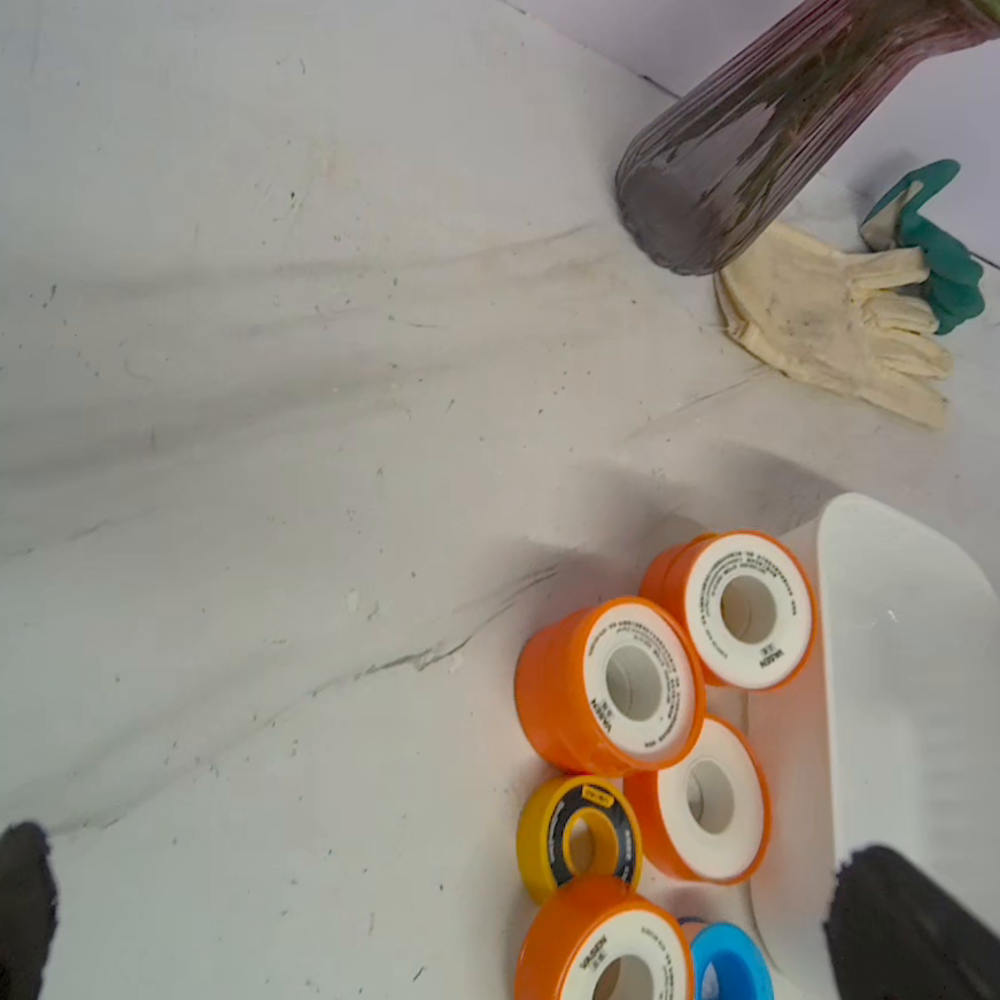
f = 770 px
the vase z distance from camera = 18.3 inches
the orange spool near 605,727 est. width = 3.4 inches
